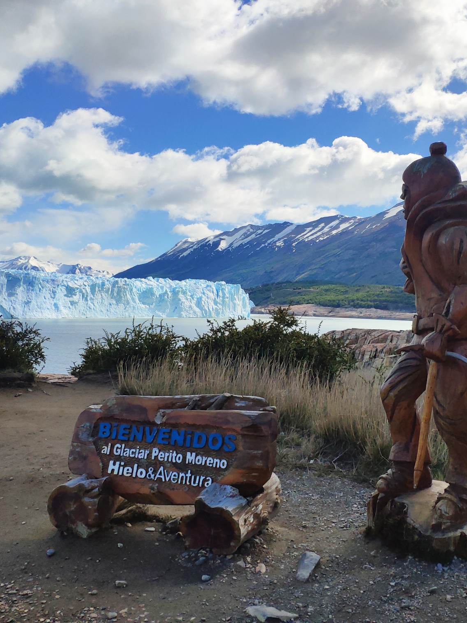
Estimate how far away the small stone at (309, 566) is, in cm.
314.5
